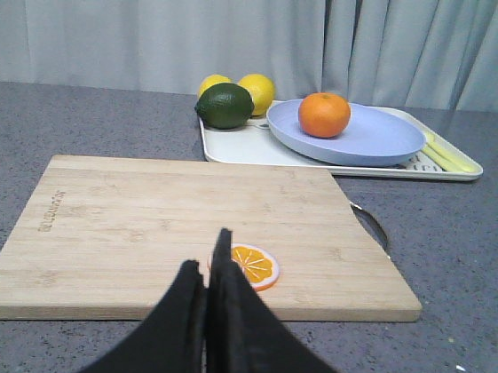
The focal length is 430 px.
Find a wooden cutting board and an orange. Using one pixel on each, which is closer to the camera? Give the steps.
Wooden cutting board: pixel (102, 237), depth ≈ 37.7 cm
Orange: pixel (323, 111), depth ≈ 62.0 cm
Comparison: 37.7 < 62.0
Closer: wooden cutting board
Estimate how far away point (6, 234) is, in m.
0.40
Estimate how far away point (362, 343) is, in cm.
32.0
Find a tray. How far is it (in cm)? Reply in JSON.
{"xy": [250, 144], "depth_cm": 62.3}
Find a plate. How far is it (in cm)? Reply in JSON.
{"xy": [376, 139], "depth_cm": 67.7}
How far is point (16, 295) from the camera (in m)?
0.31
